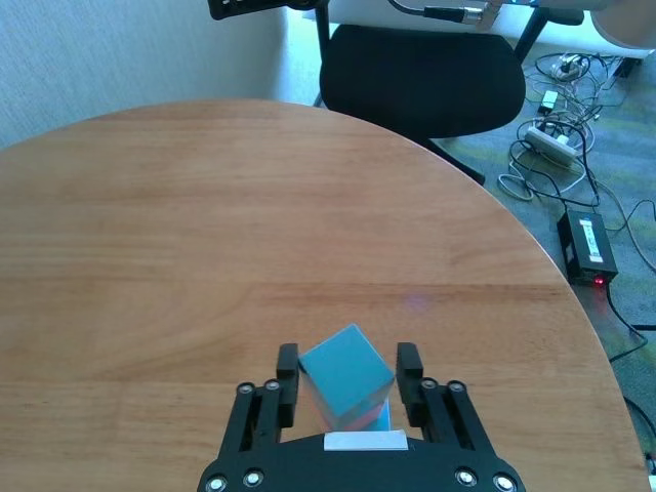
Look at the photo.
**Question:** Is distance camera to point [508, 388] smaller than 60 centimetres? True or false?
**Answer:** True

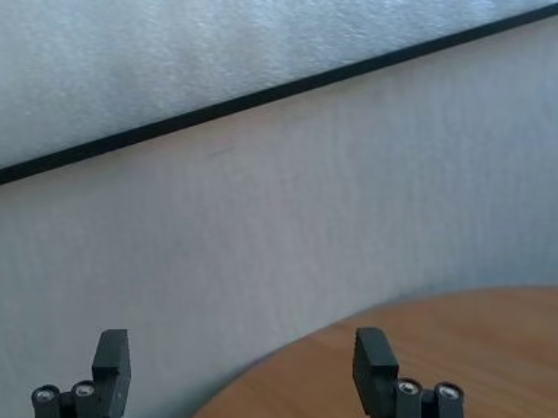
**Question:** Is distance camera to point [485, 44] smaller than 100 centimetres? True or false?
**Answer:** True

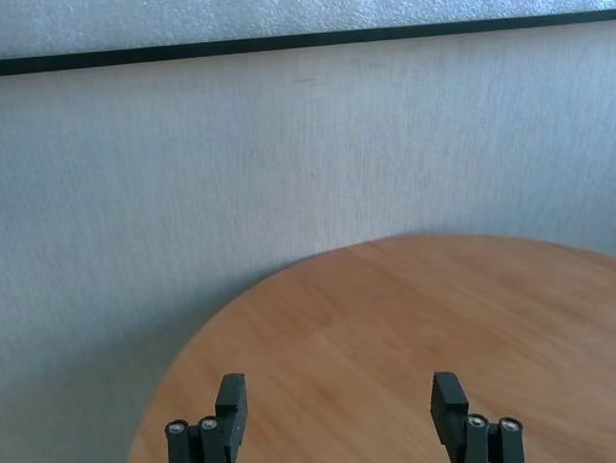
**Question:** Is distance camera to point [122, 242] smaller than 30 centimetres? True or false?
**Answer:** False

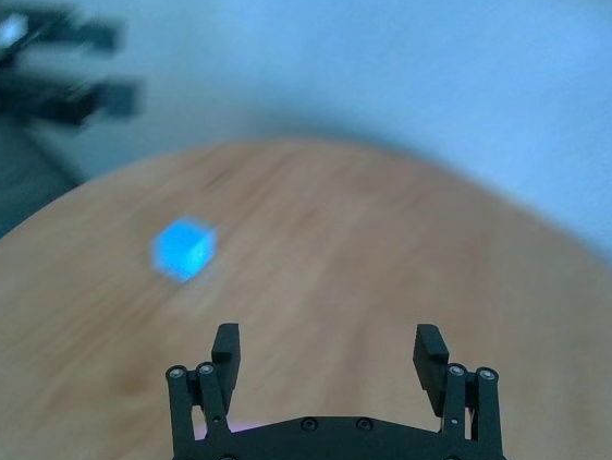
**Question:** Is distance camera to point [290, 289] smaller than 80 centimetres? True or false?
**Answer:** True

